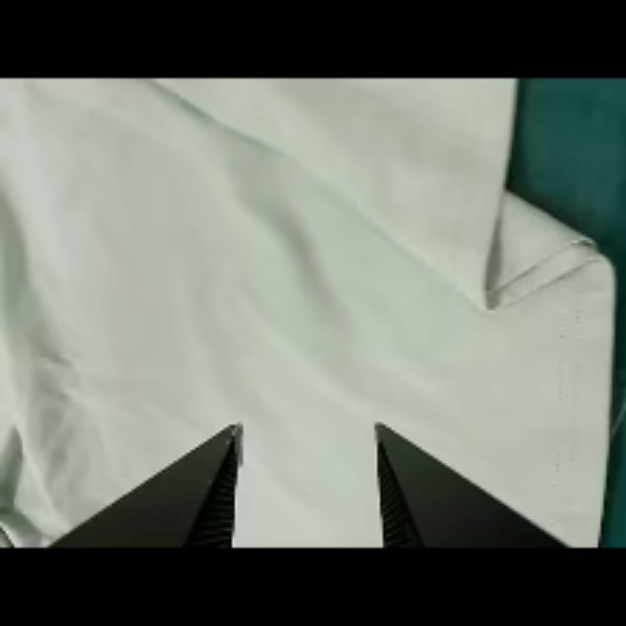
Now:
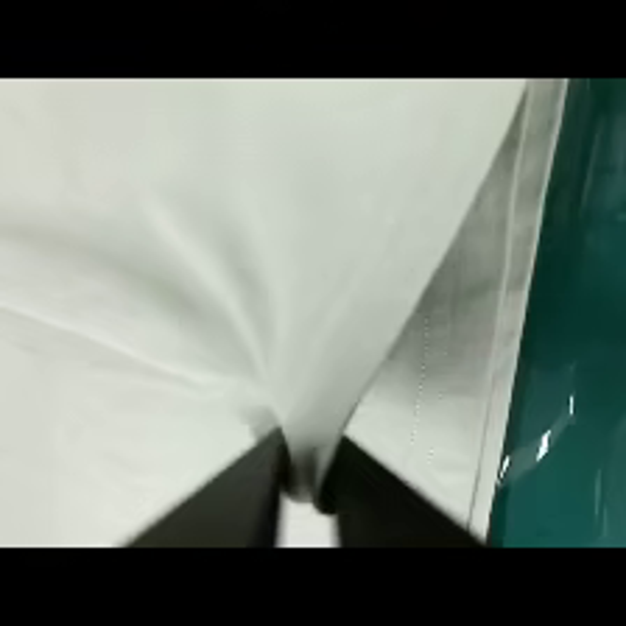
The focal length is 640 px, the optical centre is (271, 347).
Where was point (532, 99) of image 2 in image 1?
out of view
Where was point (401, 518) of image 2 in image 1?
on the gripper
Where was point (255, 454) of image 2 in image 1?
on the gripper
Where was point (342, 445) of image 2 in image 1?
on the gripper
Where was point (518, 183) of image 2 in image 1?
out of view
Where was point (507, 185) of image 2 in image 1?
out of view
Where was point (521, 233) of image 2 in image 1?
out of view
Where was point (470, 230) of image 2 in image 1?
out of view
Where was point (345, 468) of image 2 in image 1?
on the gripper
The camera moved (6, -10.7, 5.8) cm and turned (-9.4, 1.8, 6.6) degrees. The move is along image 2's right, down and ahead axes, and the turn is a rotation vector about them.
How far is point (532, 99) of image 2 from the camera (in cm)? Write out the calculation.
Match in image 1: out of view, so can't triangulate
Estimated depth ~ 18.7 cm
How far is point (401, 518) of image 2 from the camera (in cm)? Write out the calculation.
Match in image 1: it moves with the camera, so can't triangulate
Estimated depth ~ 11.4 cm
